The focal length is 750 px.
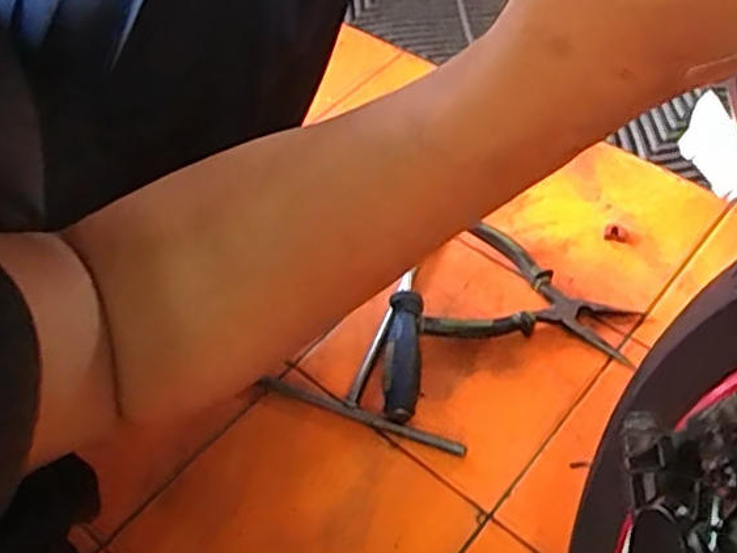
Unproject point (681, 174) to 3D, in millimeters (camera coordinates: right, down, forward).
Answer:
(319, -103, 775)

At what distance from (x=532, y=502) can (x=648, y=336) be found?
19.3 centimetres

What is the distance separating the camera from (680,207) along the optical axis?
2.456 ft

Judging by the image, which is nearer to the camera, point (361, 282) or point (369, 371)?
point (361, 282)

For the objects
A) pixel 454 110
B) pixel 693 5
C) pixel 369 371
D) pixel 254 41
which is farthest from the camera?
pixel 369 371

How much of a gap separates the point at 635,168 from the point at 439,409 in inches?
13.74

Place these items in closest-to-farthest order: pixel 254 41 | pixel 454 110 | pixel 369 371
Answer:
pixel 454 110 → pixel 254 41 → pixel 369 371

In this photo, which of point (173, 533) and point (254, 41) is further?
point (173, 533)

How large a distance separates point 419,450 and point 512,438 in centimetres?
7.5

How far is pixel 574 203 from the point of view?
75.4 cm

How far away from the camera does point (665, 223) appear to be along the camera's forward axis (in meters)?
0.734

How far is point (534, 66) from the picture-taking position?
0.639 feet

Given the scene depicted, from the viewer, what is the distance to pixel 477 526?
22.00 inches

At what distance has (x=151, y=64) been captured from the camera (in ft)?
1.475

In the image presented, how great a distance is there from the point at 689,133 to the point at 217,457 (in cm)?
48.6

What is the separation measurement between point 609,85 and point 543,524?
17.09 inches

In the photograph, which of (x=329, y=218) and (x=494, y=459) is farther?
(x=494, y=459)

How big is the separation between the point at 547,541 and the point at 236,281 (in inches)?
15.21

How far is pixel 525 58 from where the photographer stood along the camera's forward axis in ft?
0.643

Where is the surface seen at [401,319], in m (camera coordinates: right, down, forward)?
(0.028, 0.036, 0.638)

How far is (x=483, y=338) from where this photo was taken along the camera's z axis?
65.4 centimetres

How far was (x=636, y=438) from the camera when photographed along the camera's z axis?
0.297 meters

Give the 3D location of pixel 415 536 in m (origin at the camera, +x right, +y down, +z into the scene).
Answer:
(0.035, 0.193, 0.560)
